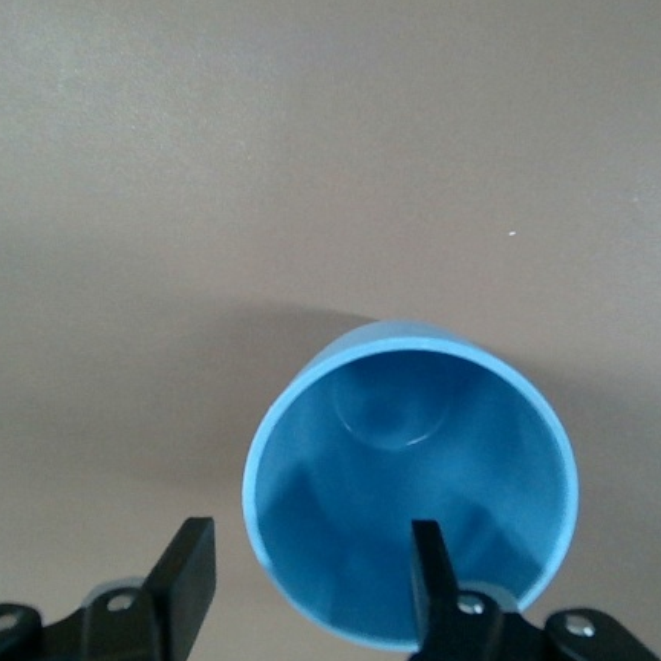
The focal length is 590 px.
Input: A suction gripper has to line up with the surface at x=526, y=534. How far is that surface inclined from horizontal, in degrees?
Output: 89 degrees
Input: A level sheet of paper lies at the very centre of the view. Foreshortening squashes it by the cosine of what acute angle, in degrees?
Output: 10 degrees
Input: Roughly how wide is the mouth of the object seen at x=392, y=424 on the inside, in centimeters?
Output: 7.4cm
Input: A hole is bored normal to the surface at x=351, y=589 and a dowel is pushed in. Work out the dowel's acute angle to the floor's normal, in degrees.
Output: 89 degrees
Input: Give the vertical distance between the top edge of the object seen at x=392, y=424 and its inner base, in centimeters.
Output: 10.6cm
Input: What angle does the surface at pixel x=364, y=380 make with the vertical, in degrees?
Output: 87 degrees
